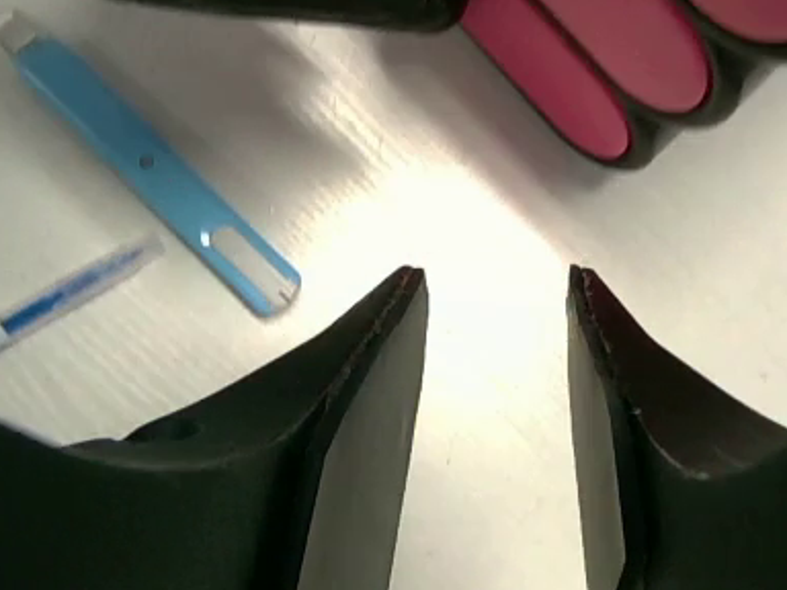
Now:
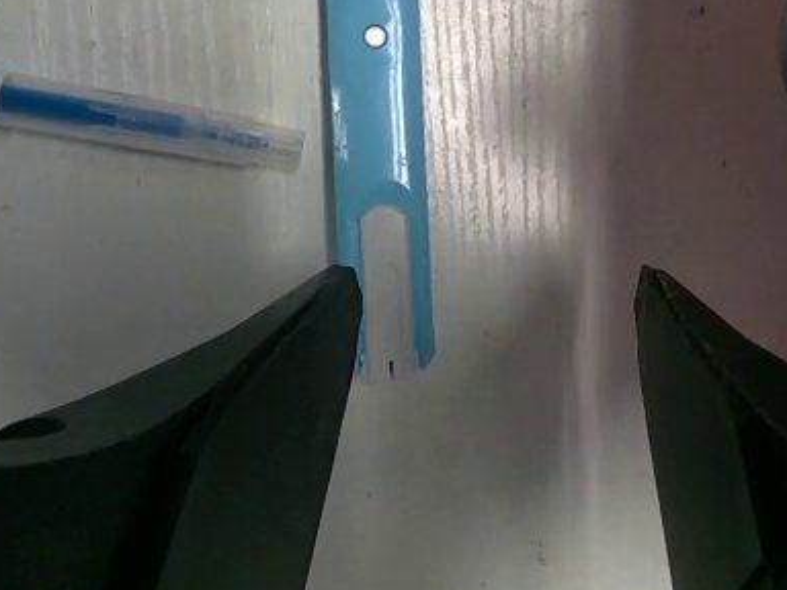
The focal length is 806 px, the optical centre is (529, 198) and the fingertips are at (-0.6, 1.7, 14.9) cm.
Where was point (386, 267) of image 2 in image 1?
[241, 253]
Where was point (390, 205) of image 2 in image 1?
[221, 227]
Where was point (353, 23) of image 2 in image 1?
[131, 164]
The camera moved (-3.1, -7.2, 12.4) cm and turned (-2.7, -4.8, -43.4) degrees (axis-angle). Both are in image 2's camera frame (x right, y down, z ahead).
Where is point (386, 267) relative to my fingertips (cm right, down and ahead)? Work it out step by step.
In image 1: (241, 253)
Lens distortion: small
With the camera's turn undone = (241, 253) rotated by (2.7, 4.8, 43.4) degrees = (361, 33)
Shift in y = 33 - 267 = -234 px
Pixels from centre = 33 - 198 = -165 px
Depth = (focal length * move down - pixels from centre * move ahead) / shift = (806 * (-7.2) - (-165) * 12.4) / (-234) = (-5803.2 - (-2046)) / (-234) = -3757.2 / (-234) = 16.1 cm
Right of the camera = (x - centre x) * depth / focal length = (386 - 529) * 16.1 / 806 = -2.9 cm
Down from the camera = (y - centre y) * depth / focal length = (267 - 198) * 16.1 / 806 = 1.4 cm
From the fingertips = (right, down, depth) - fingertips = (-2.9, 1.4, 16.1) - (-0.6, 1.7, 14.9) = (-2.3, -0.3, 1.2) cm
Between the fingers? maybe
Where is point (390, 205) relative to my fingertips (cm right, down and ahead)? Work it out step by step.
In image 1: (221, 227)
Lens distortion: small
With the camera's turn undone = (221, 227) rotated by (2.7, 4.8, 43.4) degrees = (365, 1)
Shift in y = 1 - 205 = -204 px
Pixels from centre = 1 - 198 = -197 px
Depth = (focal length * move down - pixels from centre * move ahead) / shift = (806 * (-7.2) - (-197) * 12.4) / (-204) = (-5803.2 - (-2442.8)) / (-204) = -3360.4 / (-204) = 16.5 cm
Right of the camera = (x - centre x) * depth / focal length = (390 - 529) * 16.5 / 806 = -2.8 cm
Down from the camera = (y - centre y) * depth / focal length = (205 - 198) * 16.5 / 806 = 0.1 cm
From the fingertips = (right, down, depth) - fingertips = (-2.8, 0.1, 16.5) - (-0.6, 1.7, 14.9) = (-2.2, -1.6, 1.6) cm
Between the fingers? no
